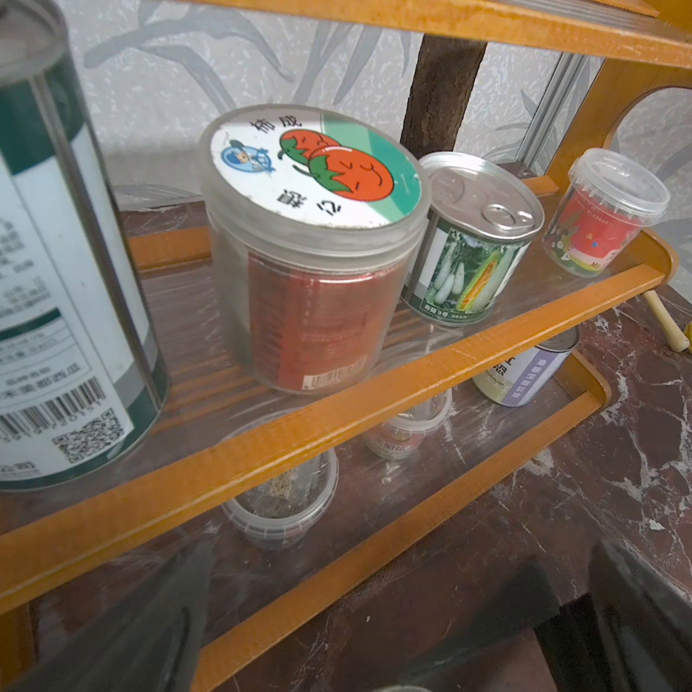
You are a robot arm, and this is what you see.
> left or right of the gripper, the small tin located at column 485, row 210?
Right.
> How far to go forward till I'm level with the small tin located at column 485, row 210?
About 151 mm.
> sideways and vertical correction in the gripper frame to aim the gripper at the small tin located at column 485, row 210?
47 mm right and 55 mm up.
